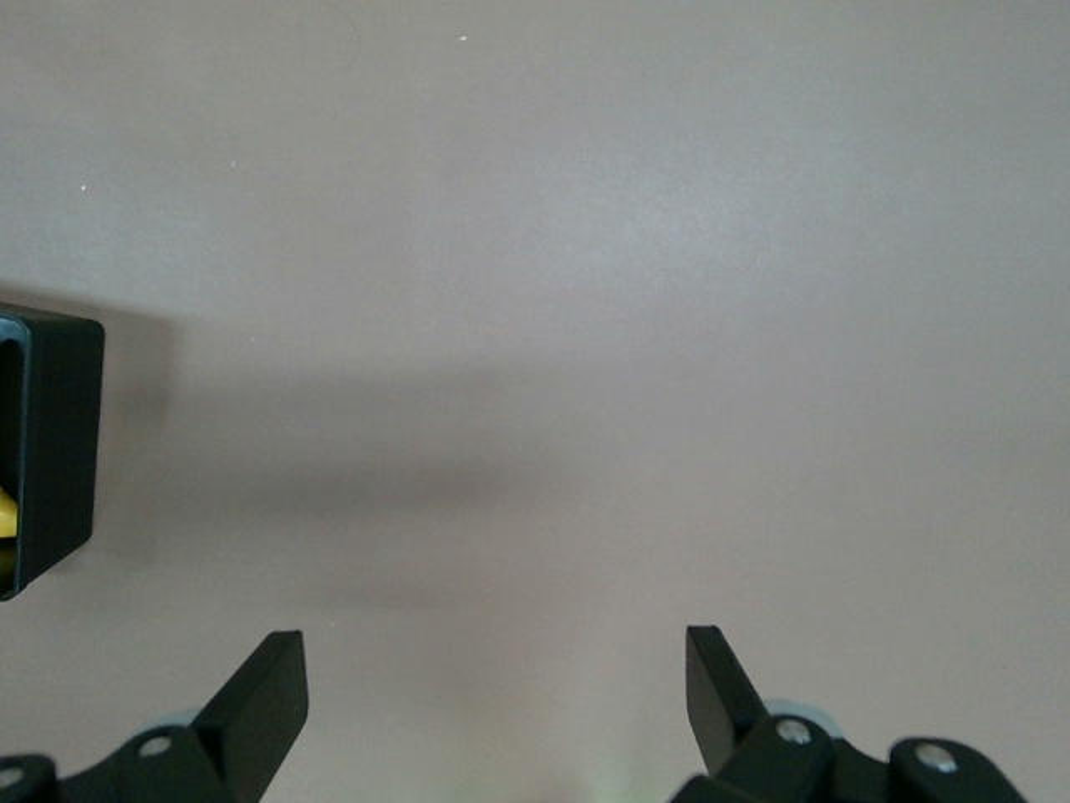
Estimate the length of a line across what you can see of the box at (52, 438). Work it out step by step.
Physical size ≈ 22.8 cm
Edge pixels: (52, 313), (52, 566)
Size in the image = 566 - 313 = 253 px
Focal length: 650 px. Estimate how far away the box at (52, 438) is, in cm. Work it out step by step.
Distance from the camera = focal length × physical size / size in the image = 650 × 22.8 / 253 = 58.6 cm
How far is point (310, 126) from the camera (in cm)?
56.7
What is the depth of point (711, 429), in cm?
60.6
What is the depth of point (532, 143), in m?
0.565
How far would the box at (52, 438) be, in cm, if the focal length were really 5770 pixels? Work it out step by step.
Distance from the camera = focal length × physical size / size in the image = 5770 × 22.8 / 253 = 520.0 cm
